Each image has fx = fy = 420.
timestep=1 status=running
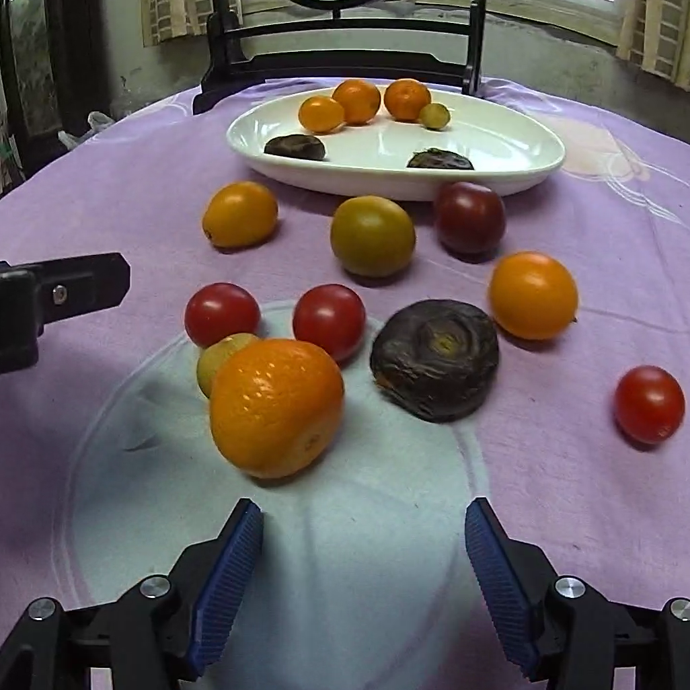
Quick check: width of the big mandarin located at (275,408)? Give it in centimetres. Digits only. 3.9
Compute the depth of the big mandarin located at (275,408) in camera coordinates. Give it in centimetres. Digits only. 10.7
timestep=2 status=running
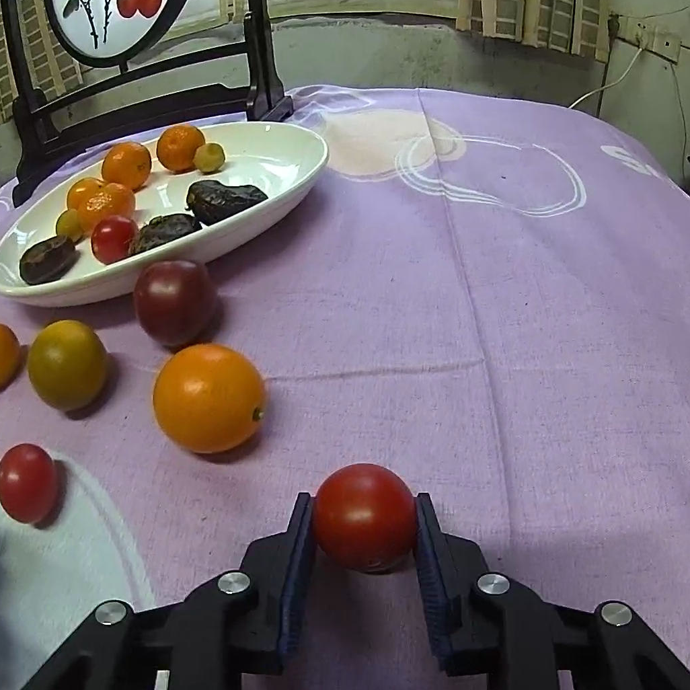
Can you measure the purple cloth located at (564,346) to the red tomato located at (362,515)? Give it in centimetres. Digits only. 12.1
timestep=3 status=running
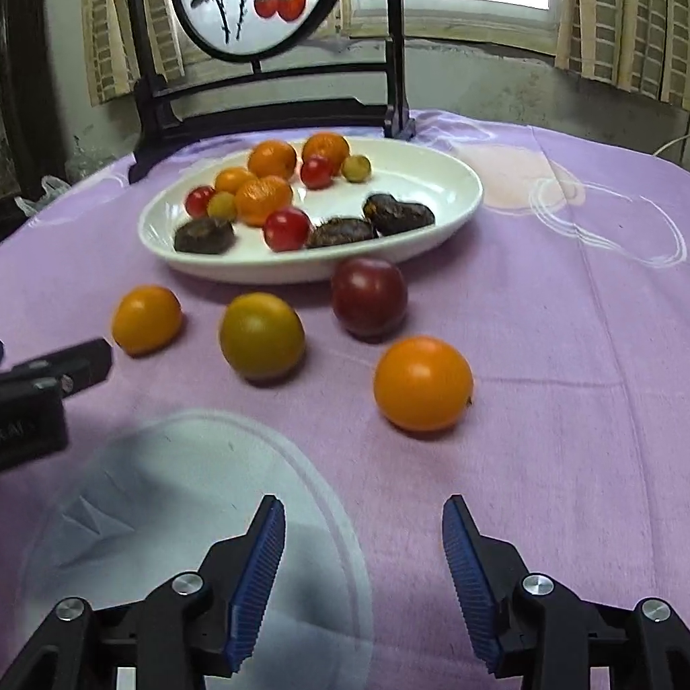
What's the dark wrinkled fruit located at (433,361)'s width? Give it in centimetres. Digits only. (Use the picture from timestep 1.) 4.3
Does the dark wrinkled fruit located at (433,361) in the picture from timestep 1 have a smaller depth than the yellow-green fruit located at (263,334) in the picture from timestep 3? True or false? true
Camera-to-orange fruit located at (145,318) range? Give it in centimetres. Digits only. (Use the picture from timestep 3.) 19.1
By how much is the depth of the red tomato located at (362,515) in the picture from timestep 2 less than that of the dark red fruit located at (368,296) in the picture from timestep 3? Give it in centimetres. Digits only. 8.3
